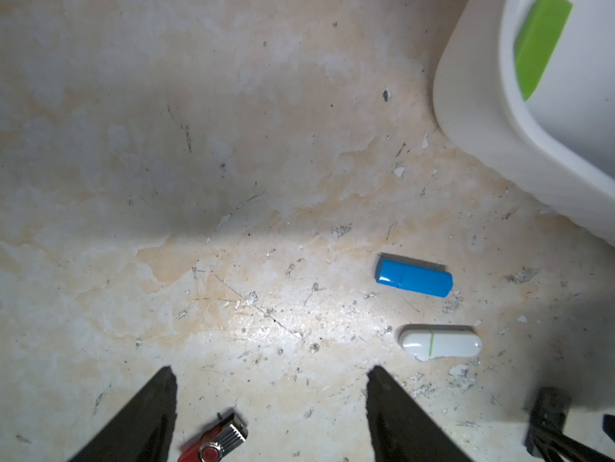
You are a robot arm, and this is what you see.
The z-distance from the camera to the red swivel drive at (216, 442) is 18.1 cm.
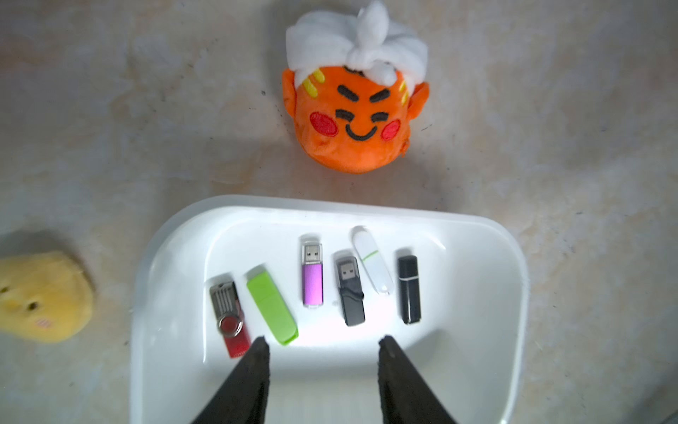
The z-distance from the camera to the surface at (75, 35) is 15.6 cm.
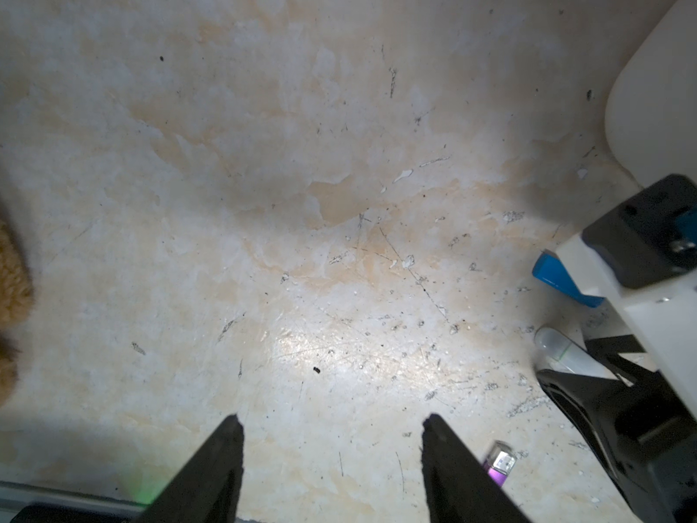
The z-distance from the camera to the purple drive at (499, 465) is 22.4 cm.
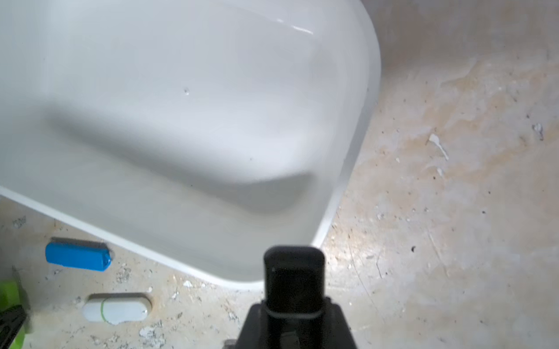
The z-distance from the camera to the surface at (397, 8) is 18.9 cm.
